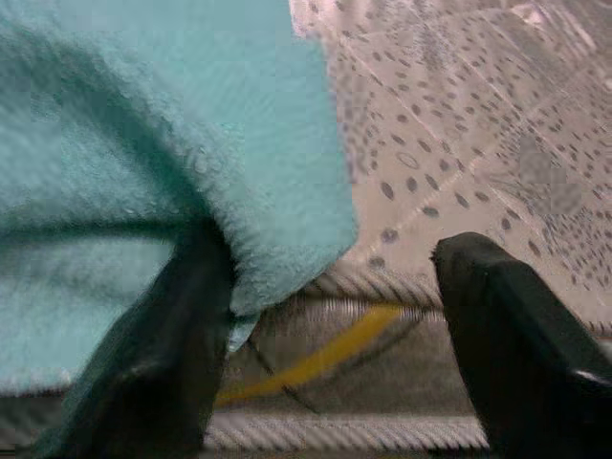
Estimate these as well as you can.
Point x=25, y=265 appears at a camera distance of 0.08 meters.
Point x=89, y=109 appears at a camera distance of 0.07 meters.
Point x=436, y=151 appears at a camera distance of 0.19 meters.
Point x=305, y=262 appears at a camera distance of 0.09 meters.
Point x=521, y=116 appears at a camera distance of 0.26 meters.
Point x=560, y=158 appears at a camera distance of 0.25 meters.
